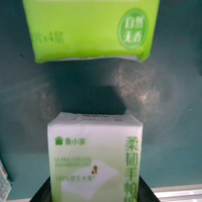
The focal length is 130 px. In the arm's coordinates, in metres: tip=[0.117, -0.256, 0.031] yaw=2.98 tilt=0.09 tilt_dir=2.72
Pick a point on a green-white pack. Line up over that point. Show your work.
Green-white pack: pixel (95, 161)
Going straight down, the gripper lands at: (94, 150)
Gap right in the image ≈ -0.002 m
Gap up in the image ≈ 0.032 m, after correcting for the viewing angle (in raw pixels, the point is below the landing spot)
Image right, in the arm's axes = (cos(yaw), sin(yaw)) = (cos(2.98), sin(2.98)) = (-0.987, 0.161)
Image up, in the arm's axes = (-sin(yaw), cos(yaw)) = (-0.161, -0.987)
Move = gap right × image right + gap up × image up = -0.002 × (-0.987, 0.161) + 0.032 × (-0.161, -0.987) = (-0.003, -0.032) m
New position = tip + move = (0.117, -0.256) + (-0.003, -0.032) = (0.114, -0.288) m
Length of the move = √((-0.003)² + (-0.032)²) = 0.032 m
Lined up to begin with (within 0.02 m)? 0.032 ≥ 0.02, so no
